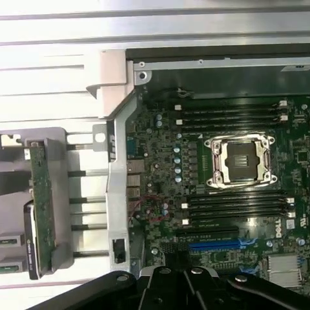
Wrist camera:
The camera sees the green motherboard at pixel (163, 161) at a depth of 14.2 inches.
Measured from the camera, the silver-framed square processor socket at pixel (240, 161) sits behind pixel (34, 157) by 2.1 inches.
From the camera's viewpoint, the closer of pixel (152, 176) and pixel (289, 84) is pixel (289, 84).
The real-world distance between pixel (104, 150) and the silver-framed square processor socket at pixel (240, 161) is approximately 7.8 inches.
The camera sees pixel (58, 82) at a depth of 15.1 inches.
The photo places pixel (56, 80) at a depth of 15.1 inches.
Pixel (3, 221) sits 14.5 inches from the camera.
